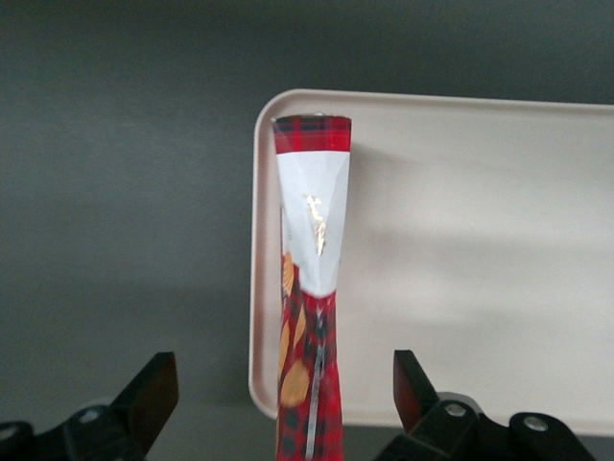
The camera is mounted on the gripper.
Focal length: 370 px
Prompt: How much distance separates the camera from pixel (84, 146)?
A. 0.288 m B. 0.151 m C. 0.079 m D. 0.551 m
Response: A.

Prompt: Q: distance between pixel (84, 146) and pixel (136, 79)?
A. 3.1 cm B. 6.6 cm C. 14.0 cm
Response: B.

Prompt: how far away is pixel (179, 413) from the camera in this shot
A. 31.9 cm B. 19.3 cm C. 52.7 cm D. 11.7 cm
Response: A.

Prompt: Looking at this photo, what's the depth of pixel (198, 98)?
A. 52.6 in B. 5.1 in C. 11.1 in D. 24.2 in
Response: C.

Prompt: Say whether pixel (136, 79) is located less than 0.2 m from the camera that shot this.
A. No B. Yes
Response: A.

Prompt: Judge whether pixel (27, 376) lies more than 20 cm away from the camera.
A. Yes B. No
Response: A.

